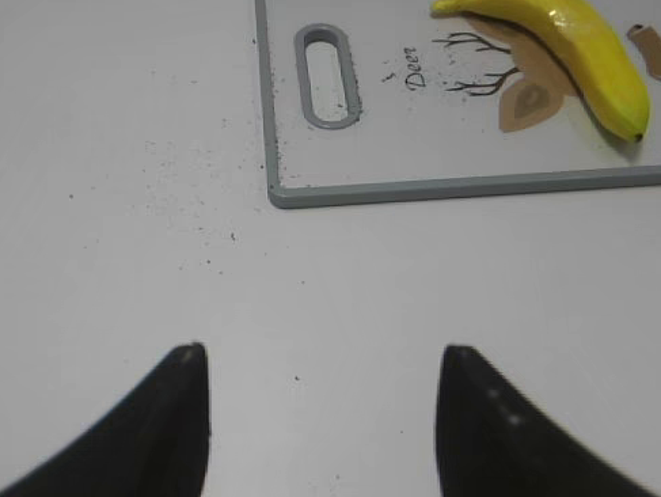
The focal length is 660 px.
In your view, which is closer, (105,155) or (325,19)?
(105,155)

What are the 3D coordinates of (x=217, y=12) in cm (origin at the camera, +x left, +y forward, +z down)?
(9.0, 52.2, -18.8)

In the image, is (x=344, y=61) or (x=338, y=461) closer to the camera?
(x=338, y=461)

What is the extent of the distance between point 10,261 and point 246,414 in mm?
173

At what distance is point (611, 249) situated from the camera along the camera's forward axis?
1.299 feet

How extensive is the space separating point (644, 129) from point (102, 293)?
1.116 ft

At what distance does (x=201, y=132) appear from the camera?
0.45 metres

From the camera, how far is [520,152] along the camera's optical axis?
434mm

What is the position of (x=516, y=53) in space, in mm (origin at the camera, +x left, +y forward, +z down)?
(-135, 486, -142)

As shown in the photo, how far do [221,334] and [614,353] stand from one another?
8.20 inches

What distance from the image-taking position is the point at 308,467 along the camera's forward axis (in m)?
0.33

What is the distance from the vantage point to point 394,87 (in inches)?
18.43

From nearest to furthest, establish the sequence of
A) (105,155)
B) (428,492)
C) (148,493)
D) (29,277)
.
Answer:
(148,493) → (428,492) → (29,277) → (105,155)

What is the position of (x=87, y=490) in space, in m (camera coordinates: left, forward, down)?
(0.027, 0.074, 0.026)

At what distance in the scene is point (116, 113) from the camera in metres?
0.46

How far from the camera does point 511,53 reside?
486 millimetres

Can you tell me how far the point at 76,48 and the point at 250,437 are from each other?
13.13 inches

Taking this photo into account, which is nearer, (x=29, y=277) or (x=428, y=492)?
(x=428, y=492)

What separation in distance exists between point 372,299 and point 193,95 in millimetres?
206

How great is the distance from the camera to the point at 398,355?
35.8cm

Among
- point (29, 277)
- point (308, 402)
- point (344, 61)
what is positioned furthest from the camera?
point (344, 61)

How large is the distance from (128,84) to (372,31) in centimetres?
18.6

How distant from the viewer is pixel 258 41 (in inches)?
19.64
